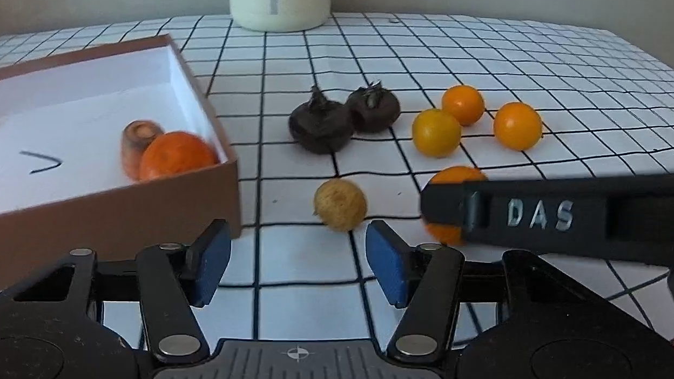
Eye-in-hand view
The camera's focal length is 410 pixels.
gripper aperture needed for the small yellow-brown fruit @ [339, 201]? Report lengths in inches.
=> About 1.0 inches
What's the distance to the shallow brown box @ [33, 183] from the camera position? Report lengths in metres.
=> About 0.217 metres
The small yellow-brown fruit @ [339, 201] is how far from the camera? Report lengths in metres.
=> About 0.187 metres
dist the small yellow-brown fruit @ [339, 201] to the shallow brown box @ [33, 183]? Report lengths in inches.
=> About 7.5 inches
